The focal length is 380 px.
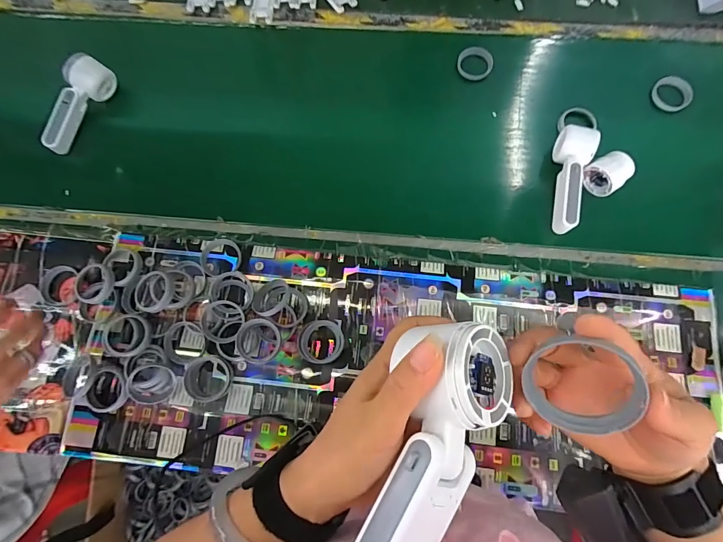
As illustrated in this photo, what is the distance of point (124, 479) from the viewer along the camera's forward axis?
3.283ft

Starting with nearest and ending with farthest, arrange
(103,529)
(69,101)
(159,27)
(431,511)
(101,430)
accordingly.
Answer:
(431,511) < (101,430) < (69,101) < (159,27) < (103,529)

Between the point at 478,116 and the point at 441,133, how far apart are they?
72mm

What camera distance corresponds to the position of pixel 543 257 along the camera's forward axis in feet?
1.86

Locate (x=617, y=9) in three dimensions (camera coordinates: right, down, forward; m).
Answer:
(0.463, -0.472, 0.685)

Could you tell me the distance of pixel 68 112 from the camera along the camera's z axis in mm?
620

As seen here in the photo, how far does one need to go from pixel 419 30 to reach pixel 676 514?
0.75 metres

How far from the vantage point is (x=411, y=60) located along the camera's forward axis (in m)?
0.70

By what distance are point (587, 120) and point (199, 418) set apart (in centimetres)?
76.9

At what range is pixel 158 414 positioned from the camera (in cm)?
53.1

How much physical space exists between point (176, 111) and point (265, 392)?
565 mm

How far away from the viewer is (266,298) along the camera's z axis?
55.9cm

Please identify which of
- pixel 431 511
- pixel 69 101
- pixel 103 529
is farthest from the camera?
pixel 103 529

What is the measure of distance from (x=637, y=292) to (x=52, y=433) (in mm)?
853

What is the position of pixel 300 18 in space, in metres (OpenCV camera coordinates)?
(-0.114, -0.471, 0.708)

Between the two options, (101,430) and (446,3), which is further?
(446,3)

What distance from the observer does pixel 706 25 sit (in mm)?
668

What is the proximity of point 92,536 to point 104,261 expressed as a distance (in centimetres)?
80.3

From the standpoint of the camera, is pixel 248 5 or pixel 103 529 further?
pixel 103 529

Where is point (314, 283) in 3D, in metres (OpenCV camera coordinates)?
(-0.070, 0.019, 0.563)

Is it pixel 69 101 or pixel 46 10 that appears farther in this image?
pixel 46 10

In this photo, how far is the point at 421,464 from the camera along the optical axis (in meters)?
0.19

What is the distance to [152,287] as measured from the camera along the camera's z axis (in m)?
0.54
